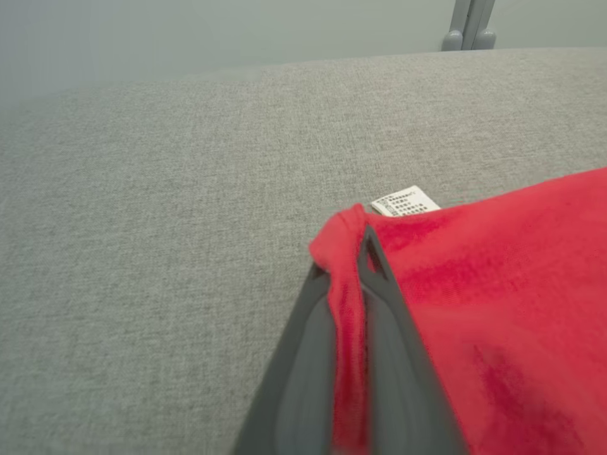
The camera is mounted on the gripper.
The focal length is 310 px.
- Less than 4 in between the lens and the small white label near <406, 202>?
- no
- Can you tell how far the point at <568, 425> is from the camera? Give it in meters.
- 0.083 m
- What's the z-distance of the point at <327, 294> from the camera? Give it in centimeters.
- 7.8 cm
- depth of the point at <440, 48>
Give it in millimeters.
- 572 mm
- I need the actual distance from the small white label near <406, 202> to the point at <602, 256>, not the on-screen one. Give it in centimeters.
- 8.1 cm
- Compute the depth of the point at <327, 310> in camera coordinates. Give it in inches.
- 2.9 in
